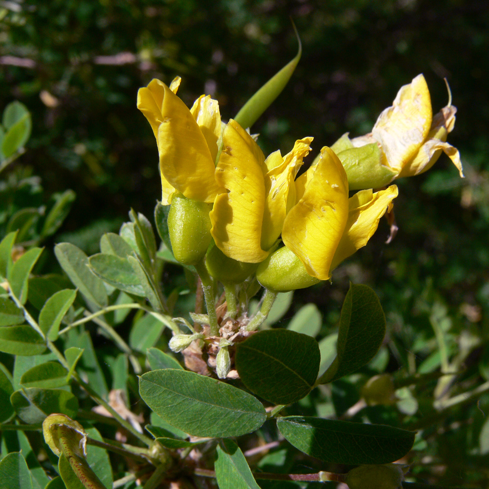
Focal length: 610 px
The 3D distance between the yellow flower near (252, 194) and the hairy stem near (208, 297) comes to two centimetres.
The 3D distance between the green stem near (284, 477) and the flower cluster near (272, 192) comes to five centimetres.
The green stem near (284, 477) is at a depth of eleven centimetres.
